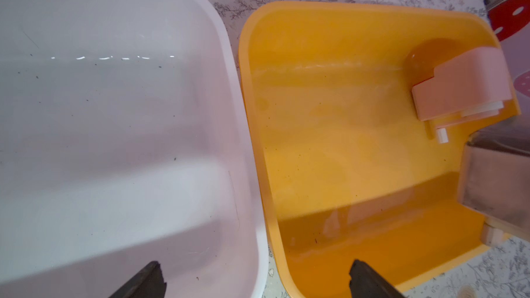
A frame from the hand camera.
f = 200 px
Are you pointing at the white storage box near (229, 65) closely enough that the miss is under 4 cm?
No.
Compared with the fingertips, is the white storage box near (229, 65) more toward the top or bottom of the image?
Top.
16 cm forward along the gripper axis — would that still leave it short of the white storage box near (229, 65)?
No.
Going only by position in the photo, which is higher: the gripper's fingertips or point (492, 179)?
Point (492, 179).
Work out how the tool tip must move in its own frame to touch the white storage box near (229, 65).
2.4 cm left, 7.7 cm up, 9.8 cm forward.
